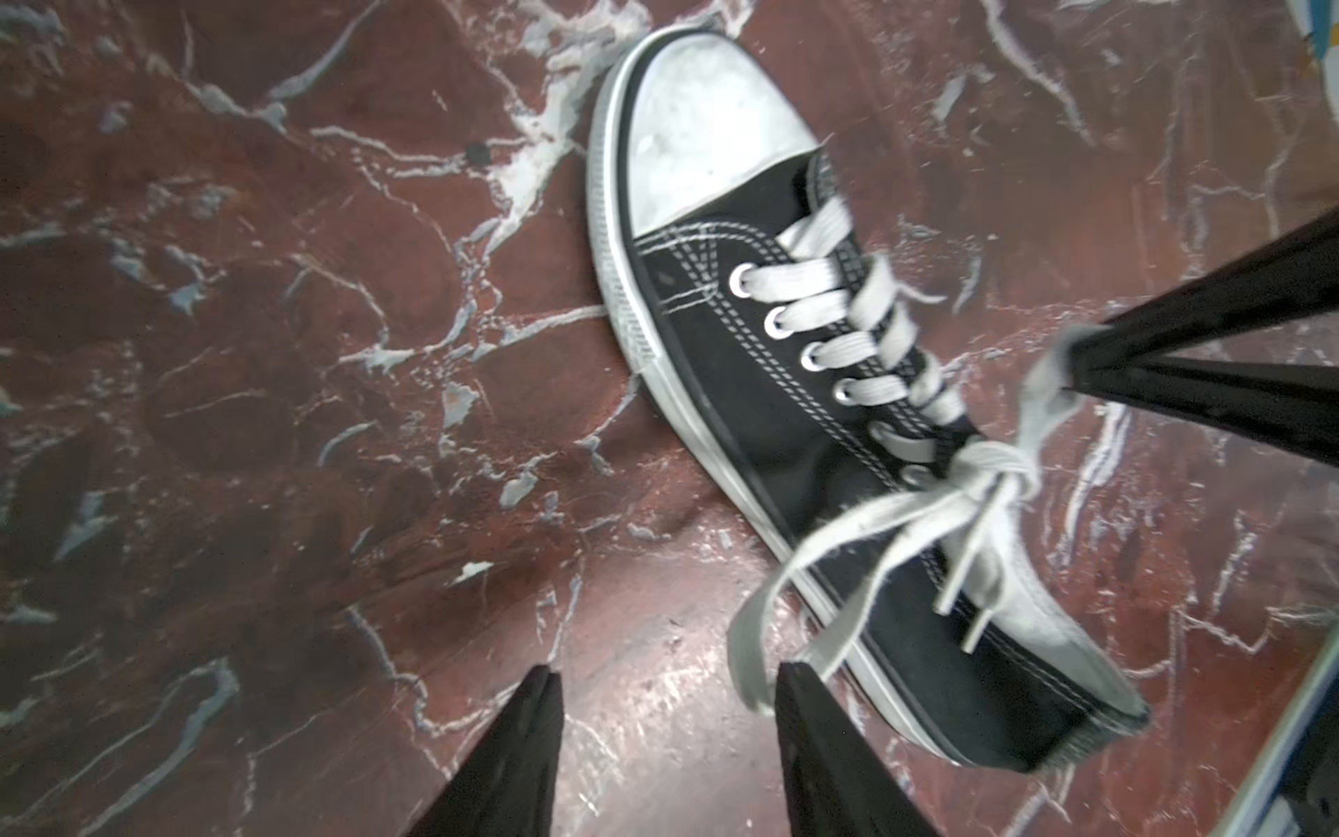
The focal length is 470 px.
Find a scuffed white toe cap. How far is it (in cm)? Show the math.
Pixel: (718, 126)
Opposite edges: (657, 53), (727, 193)
Span in the image = √((727 - 657)² + (193 - 53)²) = 157 px
Actual span ≈ 4.4 cm
Depth = focal length · actual span / span in the image = 470 · 4.4 / 157 = 13.2 cm
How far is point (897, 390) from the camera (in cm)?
14.3
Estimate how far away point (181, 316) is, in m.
0.13
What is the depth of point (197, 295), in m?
0.13
